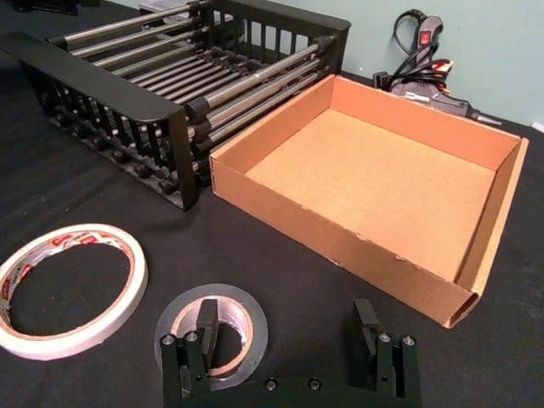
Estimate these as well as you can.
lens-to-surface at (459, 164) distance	33.2 cm
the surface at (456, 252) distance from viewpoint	25.2 cm
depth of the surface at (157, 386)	17.8 cm
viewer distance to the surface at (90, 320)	20.3 cm
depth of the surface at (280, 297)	21.9 cm
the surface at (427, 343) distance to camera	20.1 cm
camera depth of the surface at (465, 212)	28.3 cm
